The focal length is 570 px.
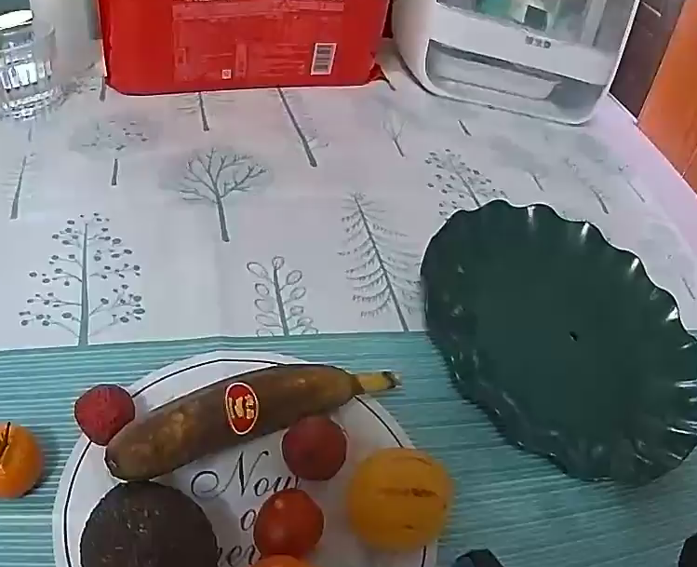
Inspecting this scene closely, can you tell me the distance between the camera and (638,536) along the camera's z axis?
1.016 ft

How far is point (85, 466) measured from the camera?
26.9 cm

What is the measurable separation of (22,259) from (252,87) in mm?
311

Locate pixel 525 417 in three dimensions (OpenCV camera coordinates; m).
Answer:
(0.110, 0.076, 0.331)

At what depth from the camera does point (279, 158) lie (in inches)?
19.32

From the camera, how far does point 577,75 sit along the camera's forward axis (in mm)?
600

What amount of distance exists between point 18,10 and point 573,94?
0.660m

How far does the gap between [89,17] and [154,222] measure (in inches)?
12.36

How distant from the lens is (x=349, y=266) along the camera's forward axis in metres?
0.411

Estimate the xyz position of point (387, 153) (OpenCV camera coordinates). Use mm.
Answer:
(40, -121, 527)

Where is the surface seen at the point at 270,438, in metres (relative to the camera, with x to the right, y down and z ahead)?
(-0.042, 0.085, 0.305)

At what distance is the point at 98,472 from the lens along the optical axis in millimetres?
269

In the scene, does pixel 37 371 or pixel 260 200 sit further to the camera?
pixel 260 200

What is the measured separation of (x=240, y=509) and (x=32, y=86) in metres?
0.458

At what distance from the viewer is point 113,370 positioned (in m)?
0.314

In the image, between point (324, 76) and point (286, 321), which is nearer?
point (286, 321)

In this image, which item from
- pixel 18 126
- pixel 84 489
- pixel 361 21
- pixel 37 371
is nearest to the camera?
pixel 84 489

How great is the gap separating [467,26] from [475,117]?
0.346 ft

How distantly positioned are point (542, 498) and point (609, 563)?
6.2 centimetres

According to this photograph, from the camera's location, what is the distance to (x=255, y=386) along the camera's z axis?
284 millimetres

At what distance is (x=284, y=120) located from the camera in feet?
1.762

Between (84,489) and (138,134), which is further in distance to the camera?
(138,134)

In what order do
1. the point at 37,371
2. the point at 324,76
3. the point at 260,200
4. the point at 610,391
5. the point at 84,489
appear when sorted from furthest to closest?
the point at 324,76 > the point at 260,200 > the point at 610,391 > the point at 37,371 > the point at 84,489
